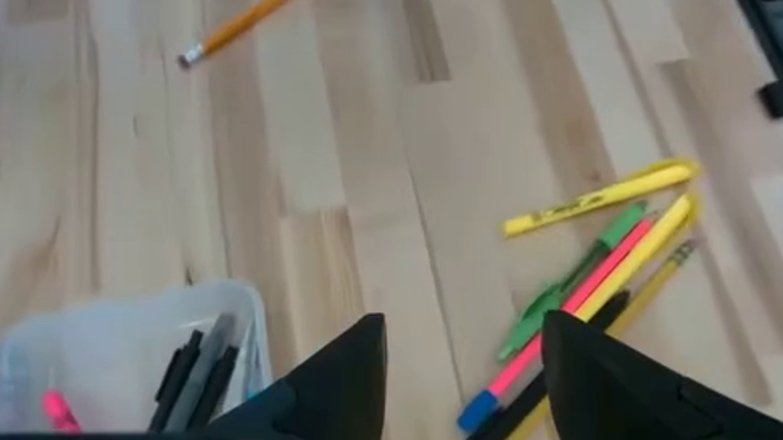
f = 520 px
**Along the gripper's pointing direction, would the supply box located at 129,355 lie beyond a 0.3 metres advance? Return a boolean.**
false

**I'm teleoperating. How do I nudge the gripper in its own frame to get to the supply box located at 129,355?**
The hand-frame displacement from the fingertips to the supply box located at 129,355 is 17.7 centimetres left, 10.3 centimetres down and 15.9 centimetres forward.

